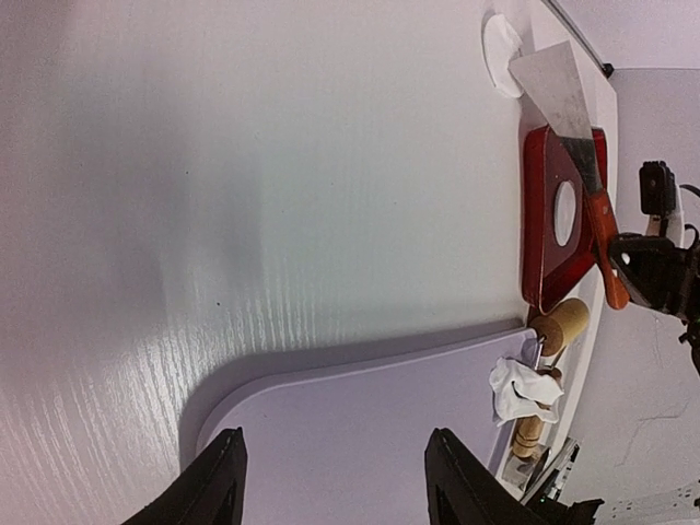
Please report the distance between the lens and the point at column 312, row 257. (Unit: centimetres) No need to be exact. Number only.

16

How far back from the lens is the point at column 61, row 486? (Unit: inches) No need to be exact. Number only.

4

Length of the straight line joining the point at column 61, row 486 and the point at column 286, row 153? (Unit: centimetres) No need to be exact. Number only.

17

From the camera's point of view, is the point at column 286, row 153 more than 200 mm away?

no

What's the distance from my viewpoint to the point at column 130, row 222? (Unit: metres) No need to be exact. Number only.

0.11

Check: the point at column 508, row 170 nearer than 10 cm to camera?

no

